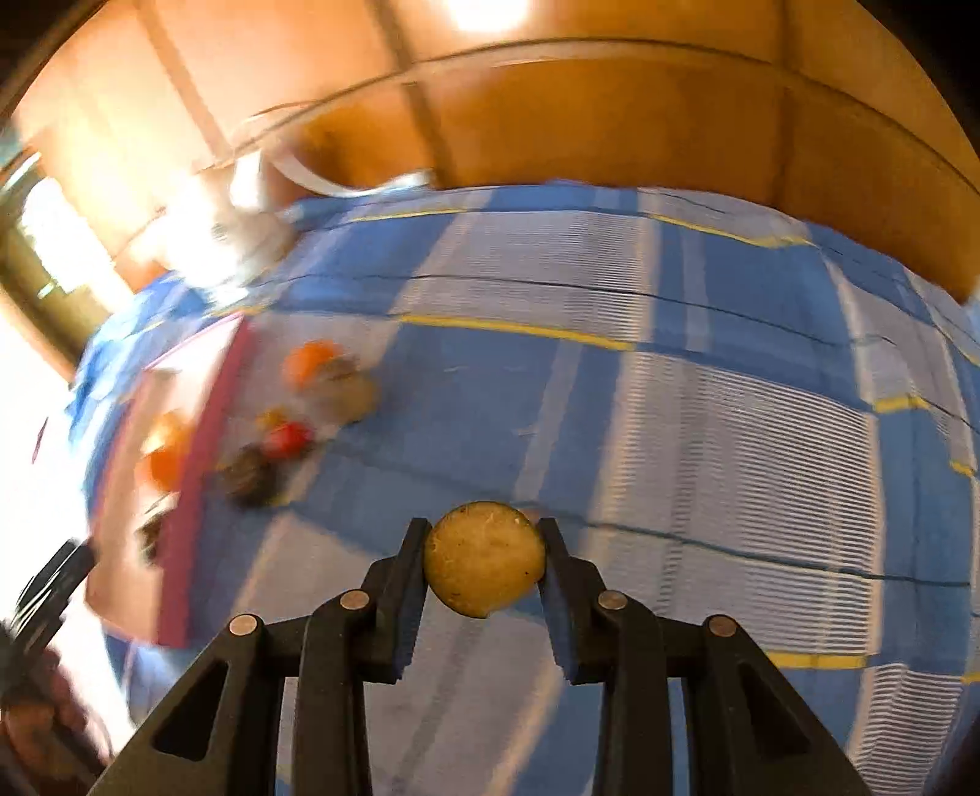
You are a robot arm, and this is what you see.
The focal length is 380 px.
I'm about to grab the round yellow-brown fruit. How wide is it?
3.4 cm
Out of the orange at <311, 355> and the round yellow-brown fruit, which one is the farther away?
the orange
